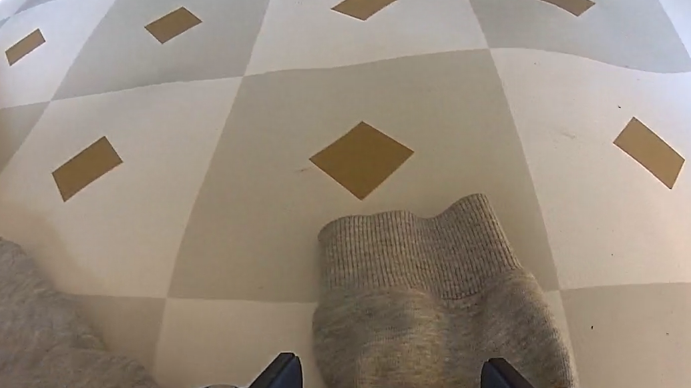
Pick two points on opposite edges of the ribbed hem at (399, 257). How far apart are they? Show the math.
True span ≈ 8.0 cm
Edges: (320, 271), (506, 239)
Span in pixels = √((506 - 320)² + (271 - 239)²) = 189 px
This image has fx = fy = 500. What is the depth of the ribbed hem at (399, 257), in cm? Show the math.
Distance from the camera = focal length × true span / span in pixels = 500 × 8.0 / 189 = 21.2 cm
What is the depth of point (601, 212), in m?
0.232
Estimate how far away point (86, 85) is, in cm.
32.7
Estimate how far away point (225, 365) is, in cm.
18.8
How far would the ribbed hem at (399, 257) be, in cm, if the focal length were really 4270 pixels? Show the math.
Distance from the camera = focal length × true span / span in pixels = 4270 × 8.0 / 189 = 180.7 cm
